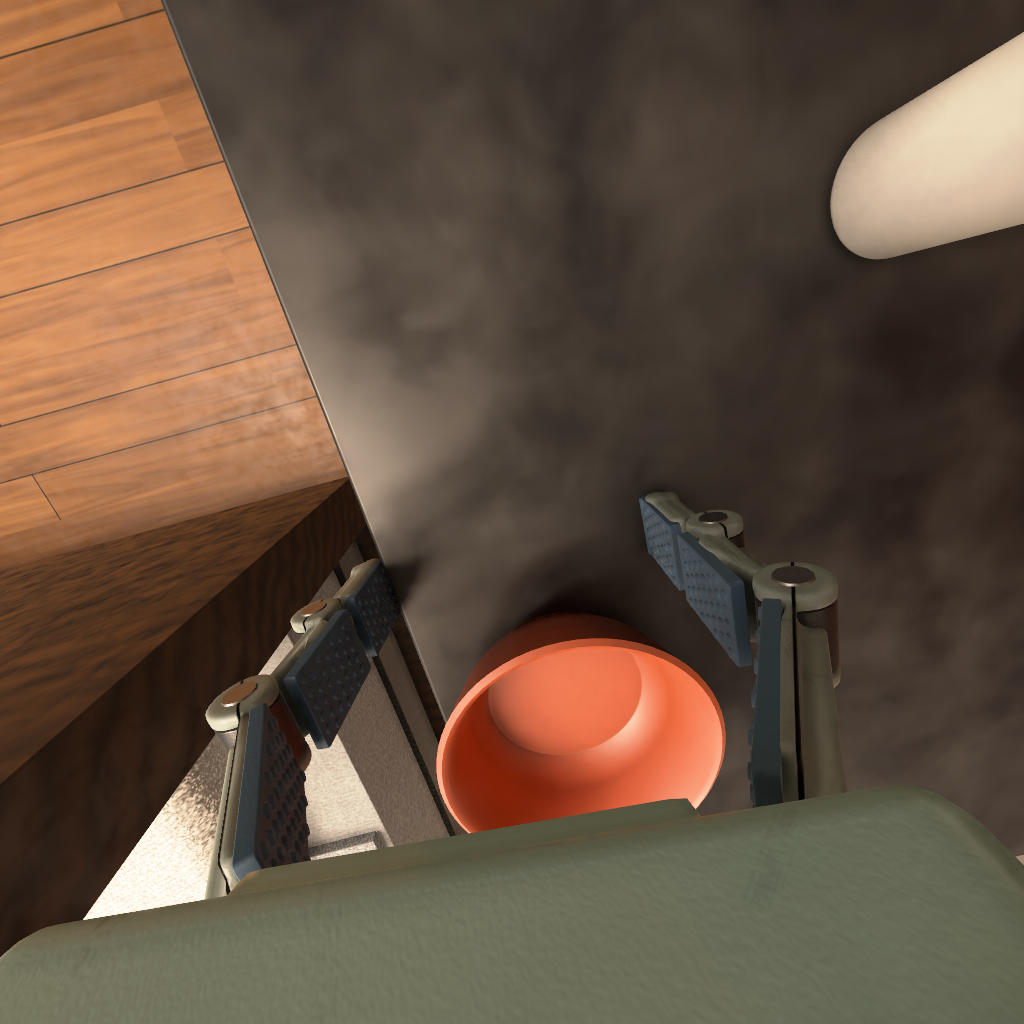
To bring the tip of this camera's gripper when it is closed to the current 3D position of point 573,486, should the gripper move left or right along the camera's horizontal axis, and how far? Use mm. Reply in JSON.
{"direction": "right", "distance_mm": 22}

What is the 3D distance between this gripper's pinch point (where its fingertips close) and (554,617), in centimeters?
2.3

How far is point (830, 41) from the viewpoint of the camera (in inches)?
5.18

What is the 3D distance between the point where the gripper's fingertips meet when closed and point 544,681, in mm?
56

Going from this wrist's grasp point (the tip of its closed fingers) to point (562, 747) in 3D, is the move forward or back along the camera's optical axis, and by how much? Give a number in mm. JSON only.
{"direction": "forward", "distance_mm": 33}

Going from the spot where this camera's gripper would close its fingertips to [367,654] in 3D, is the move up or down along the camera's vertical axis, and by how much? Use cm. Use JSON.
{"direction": "down", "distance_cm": 2.9}

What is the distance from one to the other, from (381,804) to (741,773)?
79.5cm

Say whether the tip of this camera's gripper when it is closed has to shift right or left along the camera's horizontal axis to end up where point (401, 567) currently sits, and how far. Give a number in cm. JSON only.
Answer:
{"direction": "left", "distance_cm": 4.5}

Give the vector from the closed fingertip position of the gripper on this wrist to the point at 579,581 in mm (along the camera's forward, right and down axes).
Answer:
(14, 26, 7)

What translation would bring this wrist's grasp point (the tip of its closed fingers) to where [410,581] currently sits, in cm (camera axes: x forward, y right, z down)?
(0.9, -4.2, 0.6)

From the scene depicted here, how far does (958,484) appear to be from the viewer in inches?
7.11

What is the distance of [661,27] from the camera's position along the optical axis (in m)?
0.128

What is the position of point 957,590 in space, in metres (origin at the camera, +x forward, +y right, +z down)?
(0.197, 0.197, 0.035)

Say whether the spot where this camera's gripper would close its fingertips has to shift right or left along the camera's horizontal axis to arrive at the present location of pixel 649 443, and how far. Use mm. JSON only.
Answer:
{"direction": "right", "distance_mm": 50}

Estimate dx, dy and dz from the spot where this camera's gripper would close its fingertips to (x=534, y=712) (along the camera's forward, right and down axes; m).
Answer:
(0.025, 0.008, 0.066)

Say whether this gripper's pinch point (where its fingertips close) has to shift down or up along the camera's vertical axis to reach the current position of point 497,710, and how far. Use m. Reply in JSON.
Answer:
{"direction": "down", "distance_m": 0.064}

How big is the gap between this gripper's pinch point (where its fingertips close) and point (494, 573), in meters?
0.014

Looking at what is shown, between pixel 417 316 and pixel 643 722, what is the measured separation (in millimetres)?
187

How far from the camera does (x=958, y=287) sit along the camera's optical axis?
156 mm

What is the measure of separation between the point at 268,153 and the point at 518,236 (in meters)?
0.077
